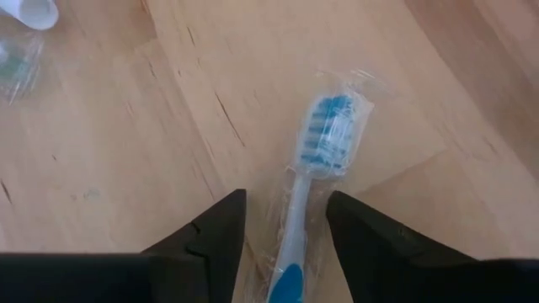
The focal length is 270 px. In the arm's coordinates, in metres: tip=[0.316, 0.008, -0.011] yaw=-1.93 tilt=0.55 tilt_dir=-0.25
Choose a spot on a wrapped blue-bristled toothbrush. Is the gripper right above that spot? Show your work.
Wrapped blue-bristled toothbrush: at (316, 160)
Where the gripper would land: (293, 200)
Offset right in the image ≈ 0.009 m
Offset up in the image ≈ 0.015 m
Image right, in the arm's axes = (cos(yaw), sin(yaw)) = (cos(-1.93), sin(-1.93)) = (-0.352, -0.936)
Image up, in the arm's axes = (-sin(yaw), cos(yaw)) = (0.936, -0.352)
Move = offset right × image right + offset up × image up = 0.009 × (-0.352, -0.936) + 0.015 × (0.936, -0.352) = (0.011, -0.014) m
Goal = tip + move = (0.316, 0.008) + (0.011, -0.014) = (0.327, -0.006) m
Distance to move = √(0.011² + (-0.014)²) = 0.018 m
Lined up (within 0.02 m)? 0.018 < 0.02, so yes
